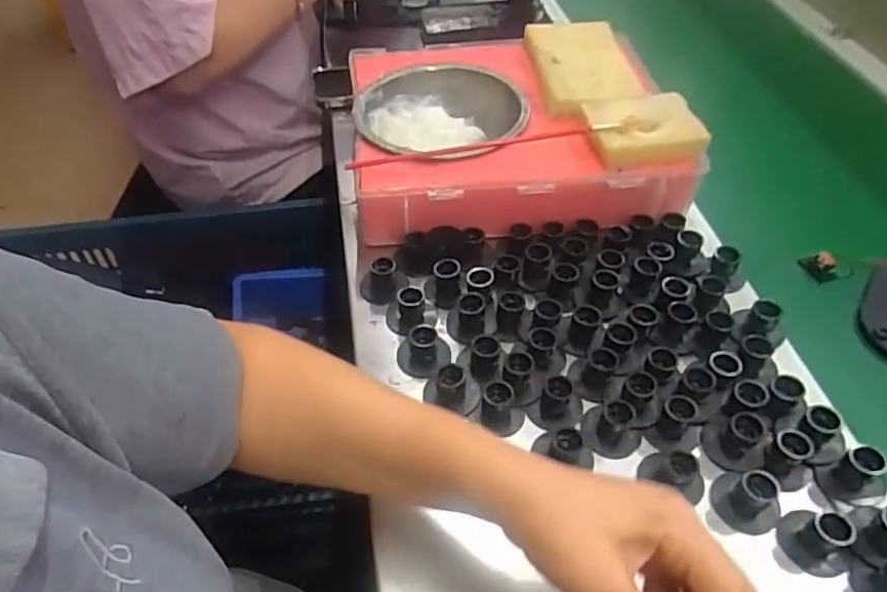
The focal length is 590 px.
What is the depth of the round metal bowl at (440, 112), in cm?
58.4
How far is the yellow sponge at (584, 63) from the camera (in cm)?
56.6
